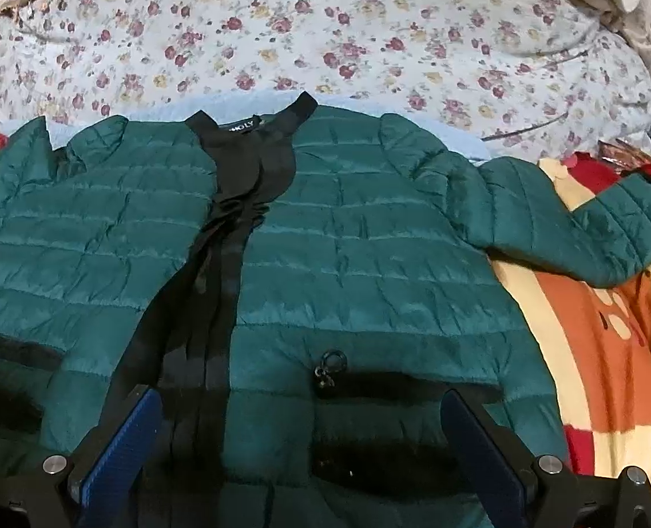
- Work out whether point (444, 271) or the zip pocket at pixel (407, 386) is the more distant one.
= point (444, 271)
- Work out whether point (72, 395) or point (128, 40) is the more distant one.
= point (128, 40)
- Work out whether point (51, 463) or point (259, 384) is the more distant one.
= point (259, 384)
